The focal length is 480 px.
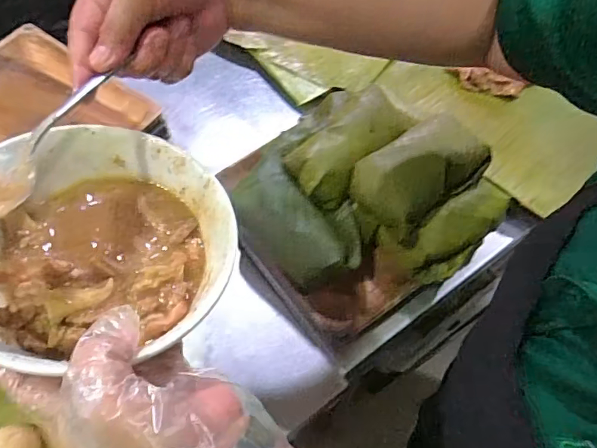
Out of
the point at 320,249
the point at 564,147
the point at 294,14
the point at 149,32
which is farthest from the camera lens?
the point at 564,147

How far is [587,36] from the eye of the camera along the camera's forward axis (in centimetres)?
30.1

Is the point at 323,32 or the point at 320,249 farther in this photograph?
the point at 320,249

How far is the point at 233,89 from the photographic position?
726 mm

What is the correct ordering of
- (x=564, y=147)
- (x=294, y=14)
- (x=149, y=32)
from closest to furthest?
1. (x=149, y=32)
2. (x=294, y=14)
3. (x=564, y=147)

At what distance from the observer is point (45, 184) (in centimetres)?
33.4

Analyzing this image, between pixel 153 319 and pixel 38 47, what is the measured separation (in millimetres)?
541

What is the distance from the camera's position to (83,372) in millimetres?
221

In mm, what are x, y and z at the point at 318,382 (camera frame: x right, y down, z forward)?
(21, 171, 518)

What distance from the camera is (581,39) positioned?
30.4 centimetres

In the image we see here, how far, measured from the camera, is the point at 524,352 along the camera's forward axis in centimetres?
26.8

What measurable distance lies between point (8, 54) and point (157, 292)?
0.541 metres

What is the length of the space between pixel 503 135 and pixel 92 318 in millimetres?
534

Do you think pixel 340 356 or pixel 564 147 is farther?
pixel 564 147

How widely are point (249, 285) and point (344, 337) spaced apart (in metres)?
0.125

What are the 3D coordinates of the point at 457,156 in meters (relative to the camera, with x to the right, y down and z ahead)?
(0.163, -0.069, 0.497)

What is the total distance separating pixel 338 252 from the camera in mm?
503

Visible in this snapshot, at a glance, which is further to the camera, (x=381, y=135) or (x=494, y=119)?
(x=494, y=119)

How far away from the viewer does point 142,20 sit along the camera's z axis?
0.961 ft

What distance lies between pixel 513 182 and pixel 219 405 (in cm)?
47.1

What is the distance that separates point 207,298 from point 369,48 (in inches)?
9.21

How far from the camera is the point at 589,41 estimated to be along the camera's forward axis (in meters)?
0.302

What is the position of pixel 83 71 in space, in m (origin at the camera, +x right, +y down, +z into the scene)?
(-0.130, -0.092, 0.290)
